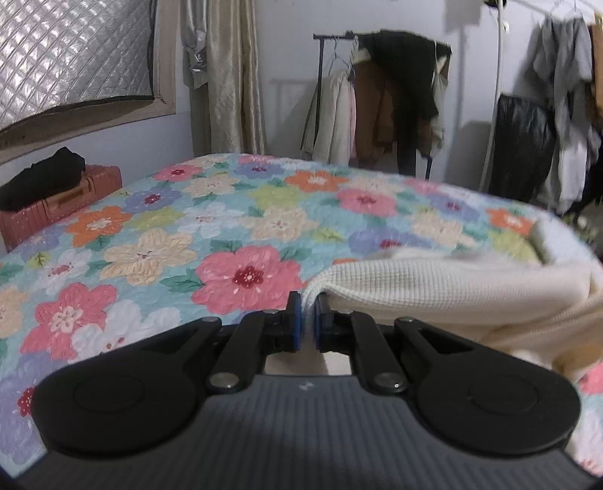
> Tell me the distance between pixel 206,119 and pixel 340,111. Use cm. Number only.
76.4
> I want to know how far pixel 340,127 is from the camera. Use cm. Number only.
107.3
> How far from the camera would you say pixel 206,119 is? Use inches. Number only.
54.1
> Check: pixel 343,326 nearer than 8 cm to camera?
no
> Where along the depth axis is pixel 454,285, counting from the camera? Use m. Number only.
0.158
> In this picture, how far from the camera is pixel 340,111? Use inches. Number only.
41.1
